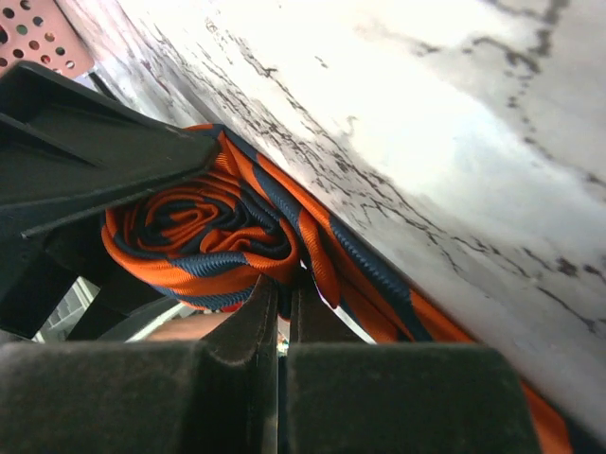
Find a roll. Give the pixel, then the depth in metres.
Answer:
(194,236), 0.140 metres

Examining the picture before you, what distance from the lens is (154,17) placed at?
120 millimetres

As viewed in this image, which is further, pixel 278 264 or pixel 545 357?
pixel 278 264

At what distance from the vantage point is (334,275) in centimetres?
11.1

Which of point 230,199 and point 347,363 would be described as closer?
point 347,363

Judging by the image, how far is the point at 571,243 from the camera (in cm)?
4.3

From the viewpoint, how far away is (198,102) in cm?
14.5

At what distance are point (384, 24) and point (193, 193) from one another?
0.388 feet

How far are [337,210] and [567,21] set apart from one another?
70 mm

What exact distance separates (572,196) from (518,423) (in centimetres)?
2.4

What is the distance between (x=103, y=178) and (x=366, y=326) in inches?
3.84

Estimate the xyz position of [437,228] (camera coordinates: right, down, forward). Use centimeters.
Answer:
(2.3, 0.0, 6.4)

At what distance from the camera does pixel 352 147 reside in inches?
2.75

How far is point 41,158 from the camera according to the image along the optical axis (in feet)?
0.420

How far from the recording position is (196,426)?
1.47 inches

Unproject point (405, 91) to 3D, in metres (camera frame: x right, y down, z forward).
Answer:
(0.013, -0.018, 0.049)

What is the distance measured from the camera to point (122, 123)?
5.32 inches

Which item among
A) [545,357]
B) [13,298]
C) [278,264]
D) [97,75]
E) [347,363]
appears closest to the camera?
[347,363]
